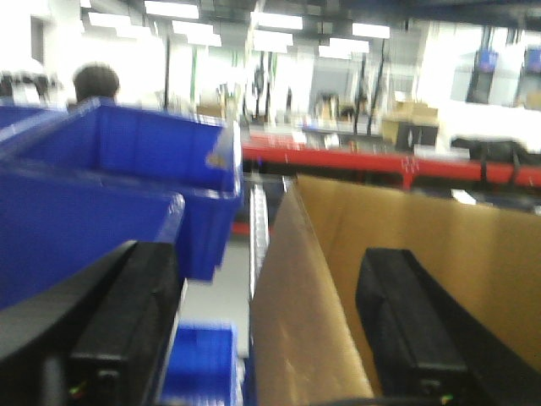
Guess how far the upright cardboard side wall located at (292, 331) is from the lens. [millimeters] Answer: About 261mm.
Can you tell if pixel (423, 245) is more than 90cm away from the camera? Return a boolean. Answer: False
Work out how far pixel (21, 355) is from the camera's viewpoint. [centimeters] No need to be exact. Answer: About 6cm.
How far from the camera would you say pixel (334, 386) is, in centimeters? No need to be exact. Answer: About 19cm.
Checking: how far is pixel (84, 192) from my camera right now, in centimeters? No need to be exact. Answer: About 52cm.
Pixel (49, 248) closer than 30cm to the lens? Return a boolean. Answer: False
